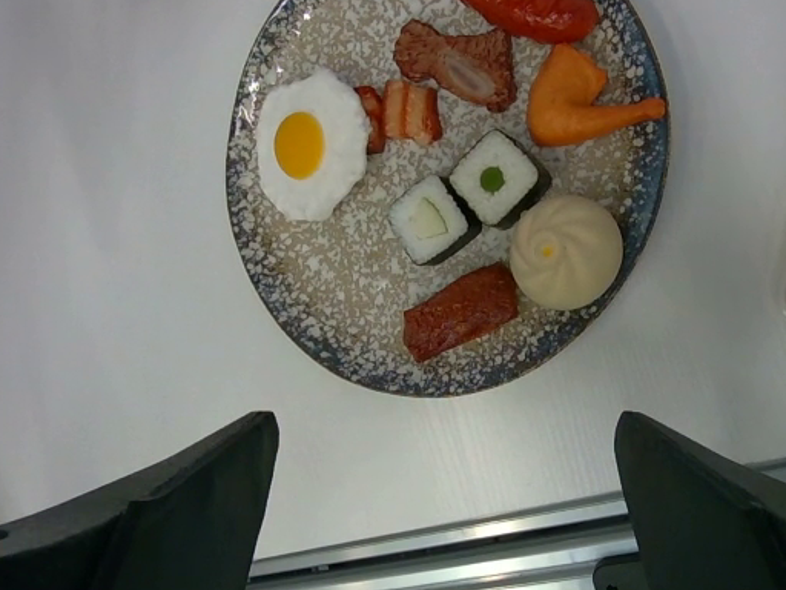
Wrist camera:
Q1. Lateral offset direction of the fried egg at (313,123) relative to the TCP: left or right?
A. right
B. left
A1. B

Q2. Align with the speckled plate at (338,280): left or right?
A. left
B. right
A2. A

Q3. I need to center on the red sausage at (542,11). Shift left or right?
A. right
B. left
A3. A

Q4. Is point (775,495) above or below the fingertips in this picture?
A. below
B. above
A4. A

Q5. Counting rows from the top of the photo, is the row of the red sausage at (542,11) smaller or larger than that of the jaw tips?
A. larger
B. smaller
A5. B

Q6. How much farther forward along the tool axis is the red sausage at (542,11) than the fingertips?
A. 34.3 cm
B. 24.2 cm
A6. B

